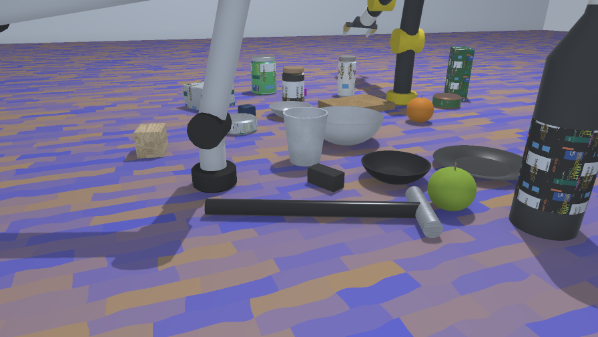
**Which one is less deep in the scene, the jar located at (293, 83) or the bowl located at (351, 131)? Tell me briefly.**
The bowl is closest.

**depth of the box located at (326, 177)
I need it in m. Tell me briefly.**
Close to 0.670 m.

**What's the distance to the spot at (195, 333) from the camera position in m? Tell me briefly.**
About 0.380 m.

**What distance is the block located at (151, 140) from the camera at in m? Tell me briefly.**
Looks like 0.803 m.

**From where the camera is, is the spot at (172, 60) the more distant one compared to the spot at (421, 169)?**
yes

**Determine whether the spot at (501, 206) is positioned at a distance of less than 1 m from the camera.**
yes

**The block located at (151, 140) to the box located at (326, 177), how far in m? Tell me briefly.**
Roughly 0.379 m.

